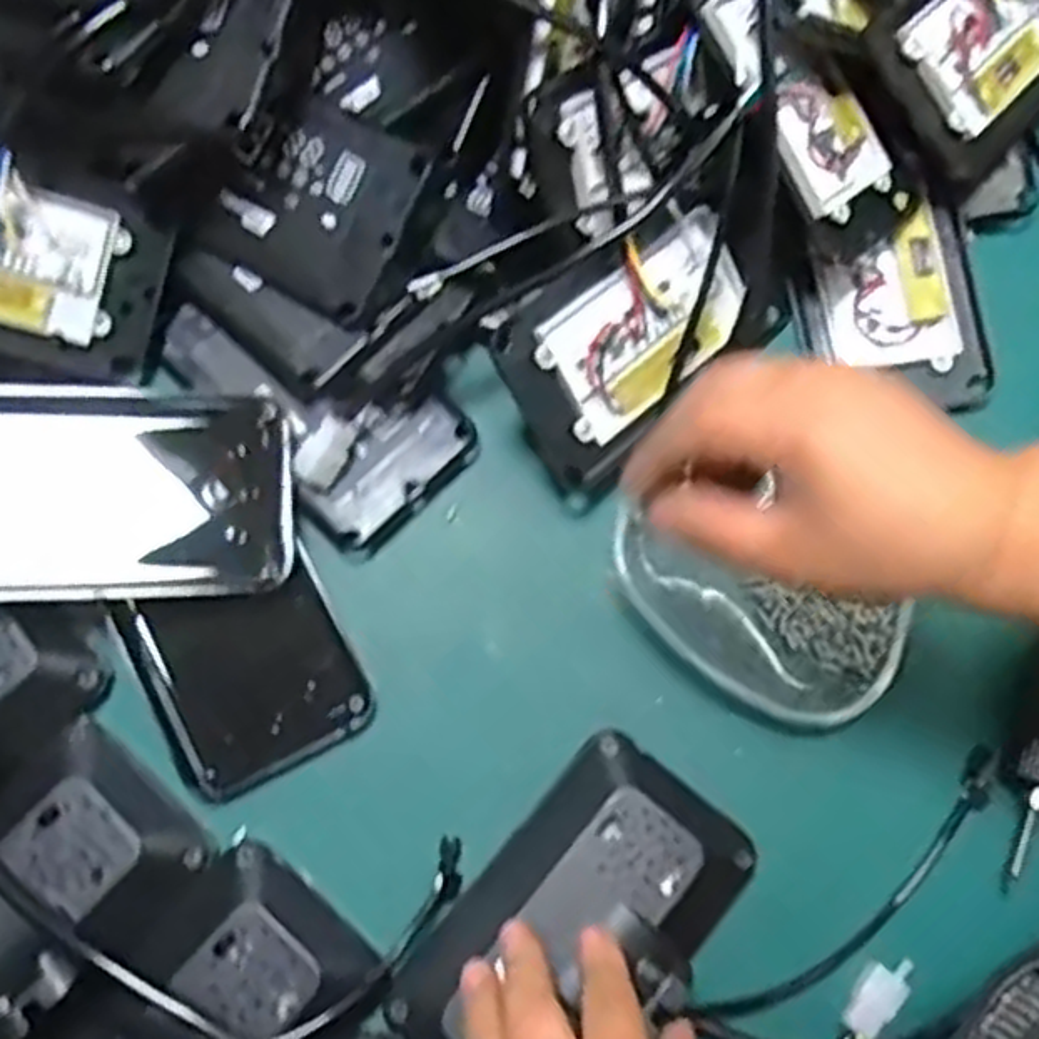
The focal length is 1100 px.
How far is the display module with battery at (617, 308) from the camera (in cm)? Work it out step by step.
Endpoints: (492, 364), (776, 165)
Physical size: about 16.1 cm
Size in pixels = sqrt((776 - 492)^2 + (364 - 165)^2) = 347 px
Depth = focal length * physical size / size in pixels = 1100 * 16.1 / 347 = 51.0 cm
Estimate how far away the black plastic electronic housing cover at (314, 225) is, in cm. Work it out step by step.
Endpoints: (233, 179), (410, 278)
Physical size: about 9.3 cm
Size in pixels = sqrt((410 - 233)^2 + (278 - 179)^2) = 203 px
Depth = focal length * physical size / size in pixels = 1100 * 9.3 / 203 = 50.4 cm
